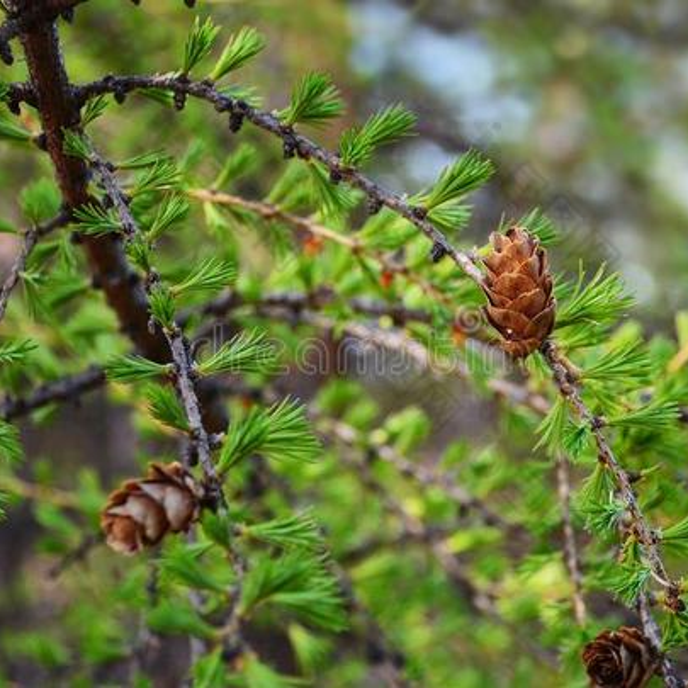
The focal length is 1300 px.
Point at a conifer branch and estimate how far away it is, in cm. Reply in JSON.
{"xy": [194, 422], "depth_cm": 28.3}
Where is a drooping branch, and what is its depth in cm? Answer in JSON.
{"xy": [291, 146], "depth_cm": 31.4}
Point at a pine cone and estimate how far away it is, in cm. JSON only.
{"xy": [518, 291], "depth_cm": 29.5}
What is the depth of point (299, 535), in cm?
28.8
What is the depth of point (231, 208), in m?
0.375
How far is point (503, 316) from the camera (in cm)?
29.6
